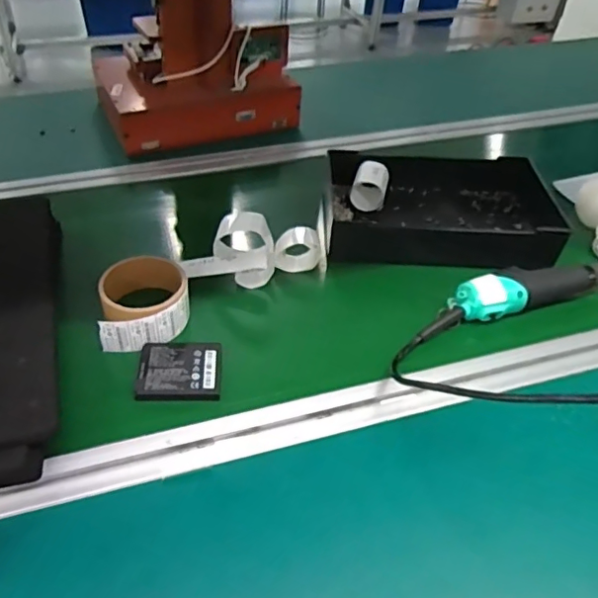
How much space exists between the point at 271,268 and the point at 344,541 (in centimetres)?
29.0

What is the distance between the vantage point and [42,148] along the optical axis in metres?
1.030

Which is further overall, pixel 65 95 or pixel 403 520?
pixel 65 95

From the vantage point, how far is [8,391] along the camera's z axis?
40.6 cm

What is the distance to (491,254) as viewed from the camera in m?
0.673

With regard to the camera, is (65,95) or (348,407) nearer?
(348,407)

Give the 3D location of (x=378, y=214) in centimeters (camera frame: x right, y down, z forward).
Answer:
(9.4, -10.1, 68.7)

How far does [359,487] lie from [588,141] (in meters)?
1.777

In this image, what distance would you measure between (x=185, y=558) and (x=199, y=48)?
65.4cm

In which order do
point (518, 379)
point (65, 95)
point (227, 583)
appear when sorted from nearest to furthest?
1. point (227, 583)
2. point (518, 379)
3. point (65, 95)

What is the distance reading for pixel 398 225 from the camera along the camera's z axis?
66.7 centimetres

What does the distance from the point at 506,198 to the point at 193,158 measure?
1.403 feet

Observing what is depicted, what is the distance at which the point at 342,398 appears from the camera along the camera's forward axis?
49.3 cm

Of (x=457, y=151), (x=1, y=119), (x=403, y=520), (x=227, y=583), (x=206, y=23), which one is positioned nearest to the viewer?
(x=227, y=583)

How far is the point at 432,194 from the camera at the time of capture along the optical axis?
0.733 metres

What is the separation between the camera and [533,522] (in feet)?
1.327

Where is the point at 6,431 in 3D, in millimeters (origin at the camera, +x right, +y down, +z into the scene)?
(-213, 96, 382)

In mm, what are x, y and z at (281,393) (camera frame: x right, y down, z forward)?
(-17, 87, 502)

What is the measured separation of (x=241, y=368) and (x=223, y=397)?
40 millimetres

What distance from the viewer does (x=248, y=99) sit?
79.7 cm

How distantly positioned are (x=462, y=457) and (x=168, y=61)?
650 mm

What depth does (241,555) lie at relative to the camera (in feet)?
1.231

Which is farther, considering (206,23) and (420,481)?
(206,23)
